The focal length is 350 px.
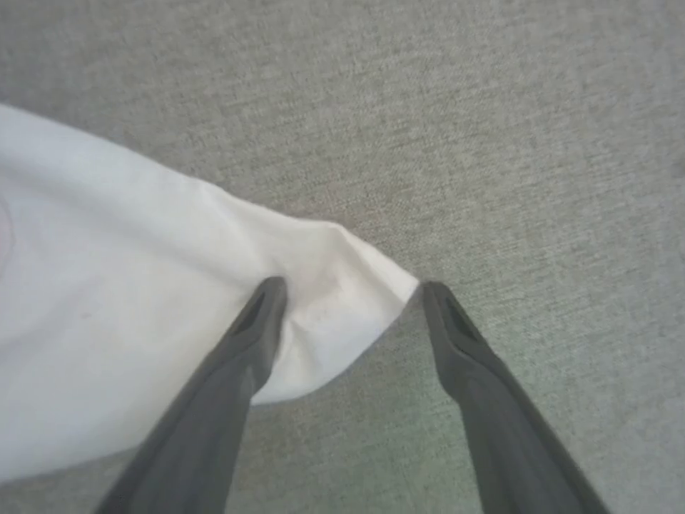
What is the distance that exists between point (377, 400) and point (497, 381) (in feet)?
0.149

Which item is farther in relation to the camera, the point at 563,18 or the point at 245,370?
the point at 563,18

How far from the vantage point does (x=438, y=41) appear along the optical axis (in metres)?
0.098

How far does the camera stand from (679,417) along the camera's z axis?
113 mm

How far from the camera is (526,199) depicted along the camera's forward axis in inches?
4.08

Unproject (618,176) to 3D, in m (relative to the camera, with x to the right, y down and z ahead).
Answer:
(0.084, -0.024, 0.105)

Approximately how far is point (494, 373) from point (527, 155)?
0.066m

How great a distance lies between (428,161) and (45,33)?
113 mm

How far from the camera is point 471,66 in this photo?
3.92 inches

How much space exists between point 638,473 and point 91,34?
0.218 meters

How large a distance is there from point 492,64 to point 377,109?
3.6cm

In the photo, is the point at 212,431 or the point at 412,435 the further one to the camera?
the point at 412,435

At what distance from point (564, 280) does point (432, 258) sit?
0.137 feet

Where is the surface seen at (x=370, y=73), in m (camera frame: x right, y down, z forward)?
(0.008, -0.052, 0.098)

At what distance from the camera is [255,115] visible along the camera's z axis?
0.319 ft

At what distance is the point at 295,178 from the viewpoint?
0.099 m

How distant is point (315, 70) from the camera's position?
0.318ft

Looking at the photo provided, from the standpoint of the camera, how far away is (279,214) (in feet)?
0.325

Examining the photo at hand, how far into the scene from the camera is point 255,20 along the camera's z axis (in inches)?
3.73

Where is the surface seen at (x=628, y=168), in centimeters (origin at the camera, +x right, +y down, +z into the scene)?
(8.7, -2.7, 10.5)
